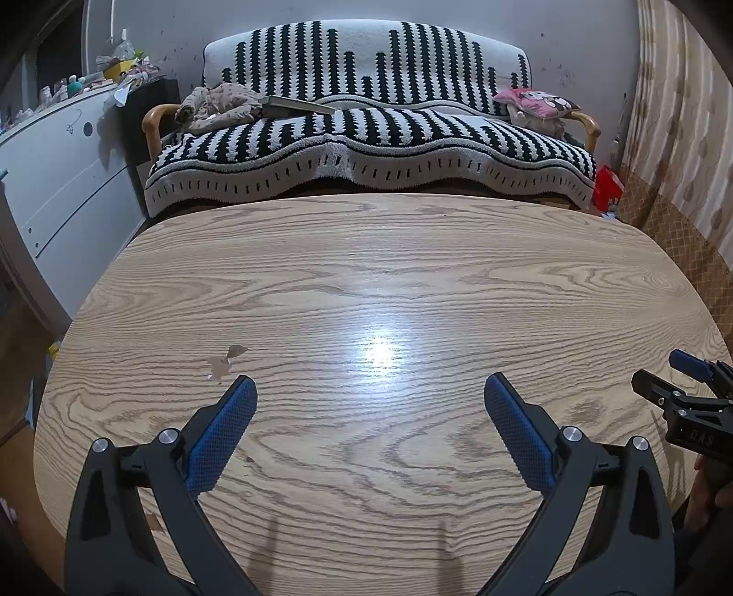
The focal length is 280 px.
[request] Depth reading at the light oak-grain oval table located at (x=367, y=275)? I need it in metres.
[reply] 0.293 metres.
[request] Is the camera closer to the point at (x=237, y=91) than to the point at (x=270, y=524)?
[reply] No.
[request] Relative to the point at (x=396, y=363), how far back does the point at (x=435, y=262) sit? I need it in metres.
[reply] 0.089 metres.
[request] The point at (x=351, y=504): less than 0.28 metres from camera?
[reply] Yes.
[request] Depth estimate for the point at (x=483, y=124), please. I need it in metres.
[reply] 0.774 metres.
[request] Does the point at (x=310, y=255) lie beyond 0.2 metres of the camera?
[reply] Yes.
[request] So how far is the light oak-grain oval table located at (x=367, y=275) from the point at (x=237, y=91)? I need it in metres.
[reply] 1.128 metres.
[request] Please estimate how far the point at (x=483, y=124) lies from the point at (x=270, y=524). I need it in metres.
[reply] 1.082 metres.
